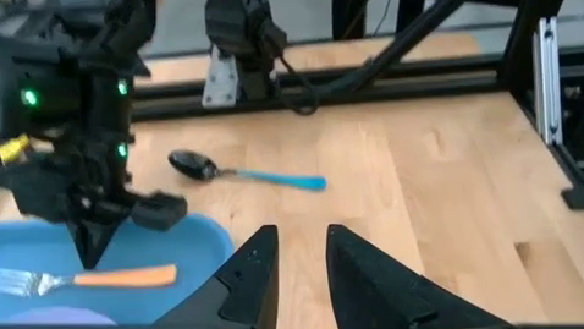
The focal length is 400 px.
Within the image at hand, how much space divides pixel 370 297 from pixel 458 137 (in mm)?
498

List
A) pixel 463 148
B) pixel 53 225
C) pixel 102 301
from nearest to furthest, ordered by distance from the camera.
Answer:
pixel 102 301, pixel 53 225, pixel 463 148

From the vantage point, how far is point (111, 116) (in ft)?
1.112

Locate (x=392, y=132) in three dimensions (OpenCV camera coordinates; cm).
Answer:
(13.4, -4.2, 54.1)

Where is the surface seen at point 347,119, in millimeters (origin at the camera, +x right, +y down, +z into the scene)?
(77, -63, 567)

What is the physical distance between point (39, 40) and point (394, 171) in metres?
0.386

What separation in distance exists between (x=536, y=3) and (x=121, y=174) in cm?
51.4

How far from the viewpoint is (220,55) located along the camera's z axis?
2.184ft

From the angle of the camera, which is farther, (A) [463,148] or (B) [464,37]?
(B) [464,37]

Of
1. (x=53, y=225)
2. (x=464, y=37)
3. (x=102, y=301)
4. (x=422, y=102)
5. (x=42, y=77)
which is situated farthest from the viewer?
(x=464, y=37)

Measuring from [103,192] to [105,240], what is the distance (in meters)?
0.063

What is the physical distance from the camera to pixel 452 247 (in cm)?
41.0

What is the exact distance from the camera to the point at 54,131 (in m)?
0.301

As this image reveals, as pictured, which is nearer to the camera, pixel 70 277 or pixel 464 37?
pixel 70 277

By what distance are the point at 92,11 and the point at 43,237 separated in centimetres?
28.1

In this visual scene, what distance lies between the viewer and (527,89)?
0.571 m

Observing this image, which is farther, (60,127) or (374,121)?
(374,121)

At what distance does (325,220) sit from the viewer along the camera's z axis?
44.6cm

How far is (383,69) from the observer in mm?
555

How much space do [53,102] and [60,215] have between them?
9.4cm

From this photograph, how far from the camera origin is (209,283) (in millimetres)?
70

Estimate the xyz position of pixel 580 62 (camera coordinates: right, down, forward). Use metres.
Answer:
(0.415, -0.145, 0.598)

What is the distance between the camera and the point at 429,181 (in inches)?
18.68
